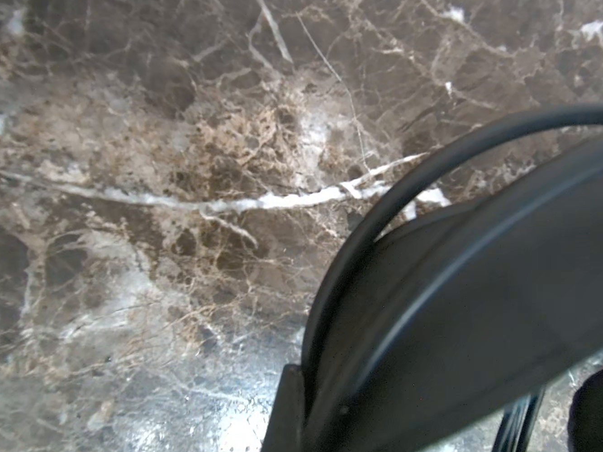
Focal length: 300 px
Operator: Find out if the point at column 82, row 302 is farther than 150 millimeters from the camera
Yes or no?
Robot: No.
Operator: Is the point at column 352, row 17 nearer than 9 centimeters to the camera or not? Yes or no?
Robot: No.
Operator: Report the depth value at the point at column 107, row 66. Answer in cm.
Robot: It's 11.1 centimeters away.
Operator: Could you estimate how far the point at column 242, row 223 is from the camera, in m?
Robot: That's 0.130 meters.
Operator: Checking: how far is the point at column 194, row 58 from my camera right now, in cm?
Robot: Roughly 11.7 centimeters from the viewpoint.
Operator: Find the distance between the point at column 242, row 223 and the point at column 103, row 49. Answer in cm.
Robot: approx 7.8 centimeters
